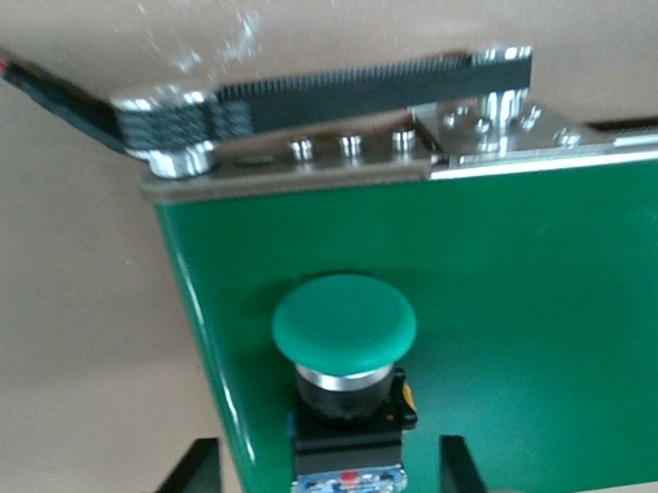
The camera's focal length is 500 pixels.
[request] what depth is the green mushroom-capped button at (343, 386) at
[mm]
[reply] 148 mm
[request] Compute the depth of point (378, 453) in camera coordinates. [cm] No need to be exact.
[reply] 16 cm
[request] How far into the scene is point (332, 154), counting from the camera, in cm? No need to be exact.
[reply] 15 cm
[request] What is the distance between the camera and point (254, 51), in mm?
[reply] 188 mm
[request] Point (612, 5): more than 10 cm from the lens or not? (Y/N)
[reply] Y
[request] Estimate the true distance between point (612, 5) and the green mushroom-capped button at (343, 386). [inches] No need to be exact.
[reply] 7 in
